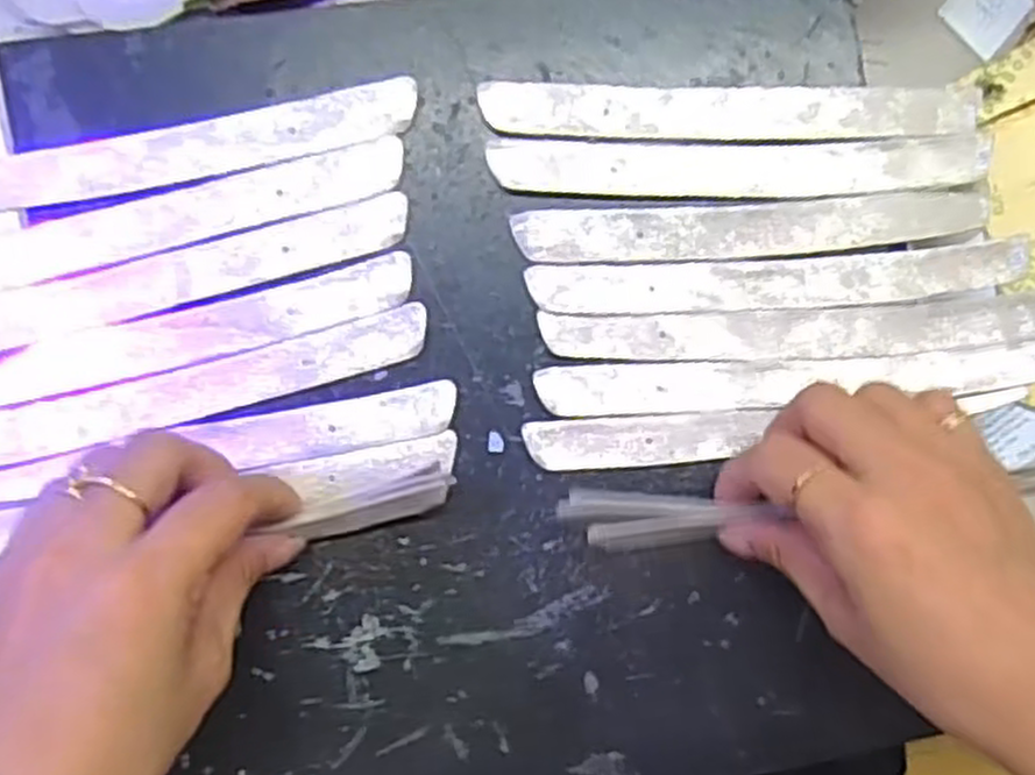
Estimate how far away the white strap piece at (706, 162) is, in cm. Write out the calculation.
Edges: (490, 172), (985, 166)
Real span ≈ 18.2 cm
Span in the image = √((985 - 490)² + (172 - 166)²) = 495 px
Focal length ≈ 900 px
Distance from the camera = focal length · real span / span in the image = 900 · 18.2 / 495 = 33.1 cm
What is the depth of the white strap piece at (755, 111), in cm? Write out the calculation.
Edges: (482, 111), (976, 118)
Real span ≈ 18.0 cm
Span in the image = √((976 - 482)² + (118 - 111)²) = 494 px
Distance from the camera = focal length · real span / span in the image = 900 · 18.0 / 494 = 32.8 cm
